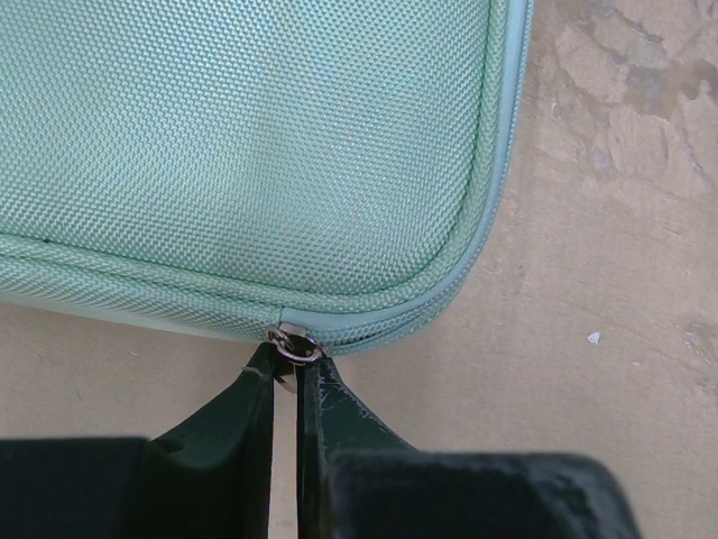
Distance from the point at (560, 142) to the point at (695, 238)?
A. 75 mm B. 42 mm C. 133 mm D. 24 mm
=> A
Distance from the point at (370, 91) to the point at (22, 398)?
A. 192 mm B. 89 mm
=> A
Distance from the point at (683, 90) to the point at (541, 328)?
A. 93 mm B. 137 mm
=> B
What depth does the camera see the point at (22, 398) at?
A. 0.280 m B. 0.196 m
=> B
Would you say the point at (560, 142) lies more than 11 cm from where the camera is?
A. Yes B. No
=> A
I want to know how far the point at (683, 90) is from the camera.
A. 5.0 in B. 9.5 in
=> B
